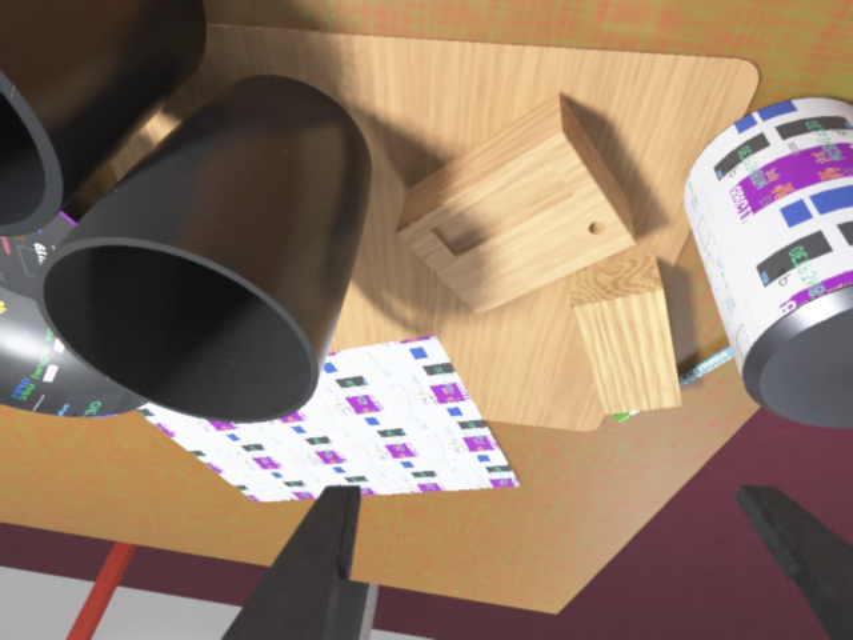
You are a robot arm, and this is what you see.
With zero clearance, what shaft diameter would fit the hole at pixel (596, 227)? 7 millimeters
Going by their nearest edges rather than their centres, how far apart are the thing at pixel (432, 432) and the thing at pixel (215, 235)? 72 millimeters
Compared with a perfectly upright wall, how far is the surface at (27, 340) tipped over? 53 deg
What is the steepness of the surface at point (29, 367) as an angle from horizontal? 58 deg
